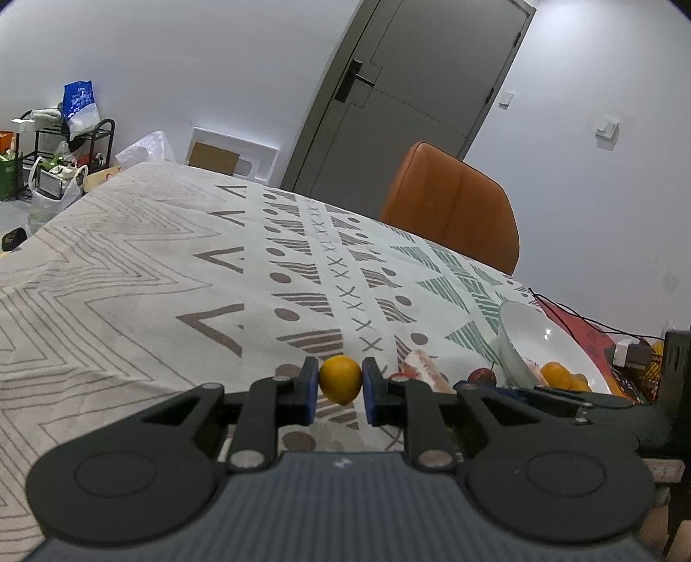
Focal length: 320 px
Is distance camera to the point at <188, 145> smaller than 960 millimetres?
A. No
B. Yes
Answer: A
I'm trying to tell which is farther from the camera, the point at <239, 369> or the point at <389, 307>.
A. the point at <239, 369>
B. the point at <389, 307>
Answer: B
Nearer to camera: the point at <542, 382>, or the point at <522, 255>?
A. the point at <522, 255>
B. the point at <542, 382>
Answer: B
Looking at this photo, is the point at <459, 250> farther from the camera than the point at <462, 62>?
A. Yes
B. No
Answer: B
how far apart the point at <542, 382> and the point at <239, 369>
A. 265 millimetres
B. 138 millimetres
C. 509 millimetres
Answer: A
